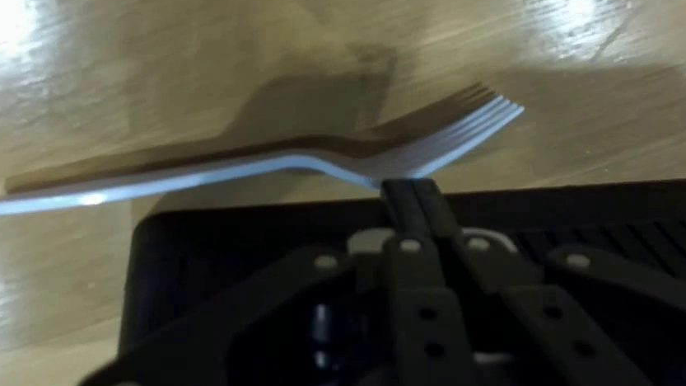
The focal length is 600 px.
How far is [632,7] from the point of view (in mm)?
181

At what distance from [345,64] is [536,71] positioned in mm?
60

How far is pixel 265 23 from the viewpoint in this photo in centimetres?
16.1

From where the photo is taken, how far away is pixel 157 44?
6.23 inches

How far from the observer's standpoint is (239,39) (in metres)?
0.162

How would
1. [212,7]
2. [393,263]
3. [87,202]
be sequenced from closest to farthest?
[393,263] < [212,7] < [87,202]

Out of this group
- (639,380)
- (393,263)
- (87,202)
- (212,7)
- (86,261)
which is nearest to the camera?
(639,380)

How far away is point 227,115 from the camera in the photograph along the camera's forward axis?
0.177 metres

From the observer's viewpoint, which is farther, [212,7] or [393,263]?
[212,7]

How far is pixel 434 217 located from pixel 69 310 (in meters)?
0.146

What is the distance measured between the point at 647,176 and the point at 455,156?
86 mm

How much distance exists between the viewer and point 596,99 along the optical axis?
0.201 meters

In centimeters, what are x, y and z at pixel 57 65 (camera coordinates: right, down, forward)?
(-7.7, -3.4, 15.6)

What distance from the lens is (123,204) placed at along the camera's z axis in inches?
7.53

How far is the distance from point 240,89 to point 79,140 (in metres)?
0.050

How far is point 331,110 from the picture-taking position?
0.183m

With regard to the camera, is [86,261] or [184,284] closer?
[184,284]

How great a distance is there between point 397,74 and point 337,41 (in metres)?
0.022

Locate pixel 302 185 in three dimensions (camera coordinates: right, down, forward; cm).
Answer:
(-1.4, -0.3, 20.1)

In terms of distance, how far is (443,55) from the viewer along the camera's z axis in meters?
0.178

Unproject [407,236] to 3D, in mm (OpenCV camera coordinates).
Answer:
(14, 9, 134)

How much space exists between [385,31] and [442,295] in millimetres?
90

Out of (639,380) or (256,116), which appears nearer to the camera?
(639,380)
